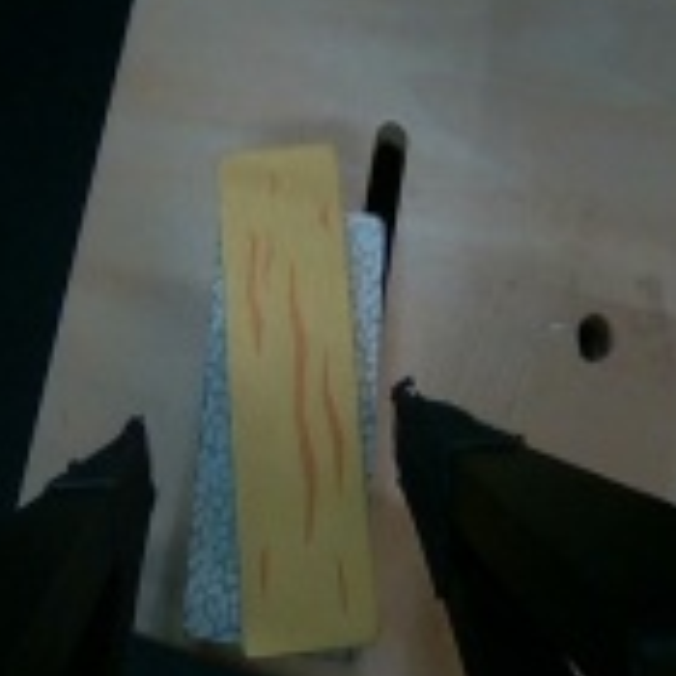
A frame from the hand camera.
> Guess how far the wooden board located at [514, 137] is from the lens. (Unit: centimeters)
~19.5 centimeters
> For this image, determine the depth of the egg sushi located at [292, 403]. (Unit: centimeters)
~14.8 centimeters
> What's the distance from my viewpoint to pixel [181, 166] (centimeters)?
~19.5 centimeters
